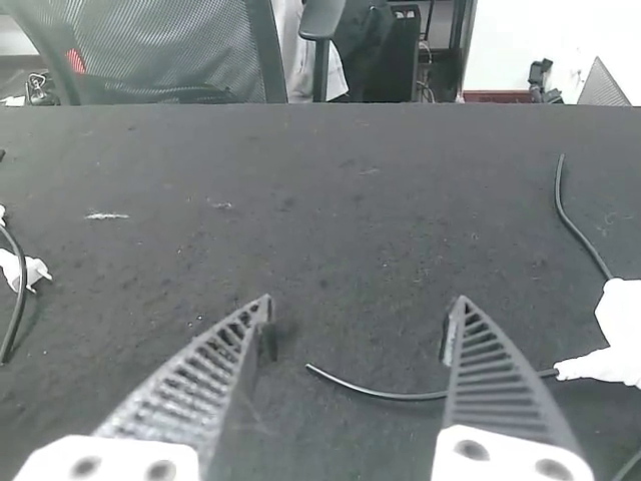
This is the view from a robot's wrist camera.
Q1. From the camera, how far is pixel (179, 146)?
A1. 391 mm.

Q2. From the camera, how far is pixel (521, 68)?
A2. 1639 mm.

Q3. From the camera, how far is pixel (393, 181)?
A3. 329 mm.

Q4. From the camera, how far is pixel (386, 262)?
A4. 281 mm.

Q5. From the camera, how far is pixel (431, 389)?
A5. 226 mm.

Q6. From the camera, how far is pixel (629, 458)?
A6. 195 mm.

